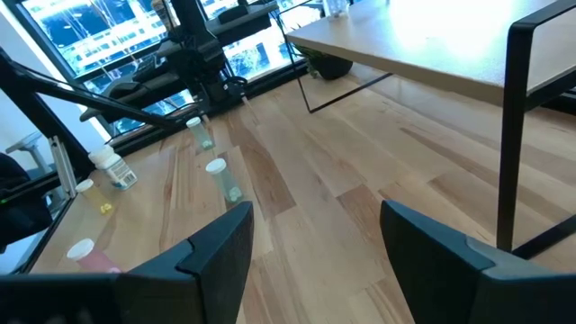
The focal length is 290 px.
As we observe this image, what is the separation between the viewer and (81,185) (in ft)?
1.567

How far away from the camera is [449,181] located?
1.028 feet

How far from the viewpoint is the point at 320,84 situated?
0.657m

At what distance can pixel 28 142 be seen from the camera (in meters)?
1.507

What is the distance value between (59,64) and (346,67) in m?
3.032

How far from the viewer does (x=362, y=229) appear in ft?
0.980

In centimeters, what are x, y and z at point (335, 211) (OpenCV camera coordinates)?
(4.6, 5.5, 33.0)

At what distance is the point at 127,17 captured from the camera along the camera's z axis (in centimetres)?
279.1

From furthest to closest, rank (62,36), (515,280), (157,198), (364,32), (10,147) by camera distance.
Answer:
(62,36)
(10,147)
(157,198)
(364,32)
(515,280)

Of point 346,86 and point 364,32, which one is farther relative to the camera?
point 346,86

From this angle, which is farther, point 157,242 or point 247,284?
point 157,242

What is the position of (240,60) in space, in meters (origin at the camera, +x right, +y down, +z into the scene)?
(-0.420, -0.803, 2.286)

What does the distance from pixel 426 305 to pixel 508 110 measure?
125 millimetres

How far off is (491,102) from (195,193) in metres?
0.410

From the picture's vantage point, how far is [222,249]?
2.80 inches

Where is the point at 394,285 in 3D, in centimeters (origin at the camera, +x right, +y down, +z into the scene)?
(8.4, 10.2, 24.2)

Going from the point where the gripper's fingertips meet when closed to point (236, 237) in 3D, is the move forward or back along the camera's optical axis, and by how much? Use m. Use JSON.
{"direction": "back", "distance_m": 0.027}

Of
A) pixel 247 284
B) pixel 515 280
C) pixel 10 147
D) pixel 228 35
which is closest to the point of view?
pixel 515 280

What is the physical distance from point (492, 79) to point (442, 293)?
0.457 feet

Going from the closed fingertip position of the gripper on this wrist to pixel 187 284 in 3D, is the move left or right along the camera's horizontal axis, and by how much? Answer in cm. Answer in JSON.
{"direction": "left", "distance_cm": 3.0}

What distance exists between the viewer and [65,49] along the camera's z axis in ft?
8.699

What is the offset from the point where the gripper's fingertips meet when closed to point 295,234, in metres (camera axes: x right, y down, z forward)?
(-0.009, 0.060, 0.214)

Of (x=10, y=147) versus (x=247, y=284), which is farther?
(x=10, y=147)

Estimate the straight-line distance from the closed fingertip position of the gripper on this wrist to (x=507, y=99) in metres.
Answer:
0.119

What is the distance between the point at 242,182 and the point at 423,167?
251 mm

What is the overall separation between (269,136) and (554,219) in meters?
0.405

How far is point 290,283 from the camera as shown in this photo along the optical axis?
0.275m
